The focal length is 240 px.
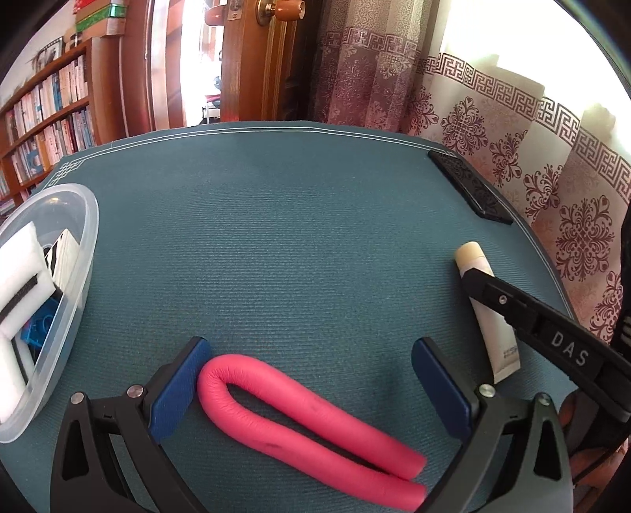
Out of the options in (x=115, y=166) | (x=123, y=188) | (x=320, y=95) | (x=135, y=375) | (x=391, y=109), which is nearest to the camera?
(x=135, y=375)

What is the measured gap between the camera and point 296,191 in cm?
20.2

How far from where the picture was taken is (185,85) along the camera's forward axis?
149.7cm

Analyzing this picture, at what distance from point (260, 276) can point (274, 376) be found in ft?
0.213

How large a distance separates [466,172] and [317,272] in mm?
325

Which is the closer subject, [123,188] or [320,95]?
[123,188]

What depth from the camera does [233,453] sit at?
0.081 meters

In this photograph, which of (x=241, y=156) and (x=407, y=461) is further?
(x=241, y=156)

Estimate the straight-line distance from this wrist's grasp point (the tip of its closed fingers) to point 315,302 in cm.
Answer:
1.7

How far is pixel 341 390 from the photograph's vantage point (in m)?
0.107

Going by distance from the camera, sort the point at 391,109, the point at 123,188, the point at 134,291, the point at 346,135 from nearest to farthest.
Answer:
the point at 134,291, the point at 123,188, the point at 346,135, the point at 391,109

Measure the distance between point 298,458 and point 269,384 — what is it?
0.112 ft

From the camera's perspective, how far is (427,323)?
0.446 ft

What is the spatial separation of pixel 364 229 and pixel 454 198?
15.8 cm

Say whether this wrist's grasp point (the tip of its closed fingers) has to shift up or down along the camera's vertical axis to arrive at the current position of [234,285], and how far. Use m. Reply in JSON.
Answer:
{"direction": "up", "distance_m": 0.025}

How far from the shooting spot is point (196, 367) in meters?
0.092

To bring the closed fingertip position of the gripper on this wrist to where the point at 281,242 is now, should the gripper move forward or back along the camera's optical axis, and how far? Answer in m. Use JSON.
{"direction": "forward", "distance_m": 0.032}

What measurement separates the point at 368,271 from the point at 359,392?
0.078 metres

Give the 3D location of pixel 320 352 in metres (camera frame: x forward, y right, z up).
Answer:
(0.118, 0.005, -0.042)

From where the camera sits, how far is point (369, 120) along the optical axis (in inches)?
17.96

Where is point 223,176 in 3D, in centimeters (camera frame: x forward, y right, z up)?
(20.9, -8.3, 8.9)

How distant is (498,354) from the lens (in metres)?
0.110

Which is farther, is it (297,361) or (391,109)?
(391,109)

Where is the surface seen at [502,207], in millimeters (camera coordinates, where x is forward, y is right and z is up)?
(252, 267, 86)

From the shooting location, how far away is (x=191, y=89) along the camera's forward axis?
1.714 meters

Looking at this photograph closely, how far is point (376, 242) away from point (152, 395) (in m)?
0.165

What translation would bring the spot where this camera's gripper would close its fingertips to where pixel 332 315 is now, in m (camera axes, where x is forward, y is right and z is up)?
(0.002, 0.012, 0.009)
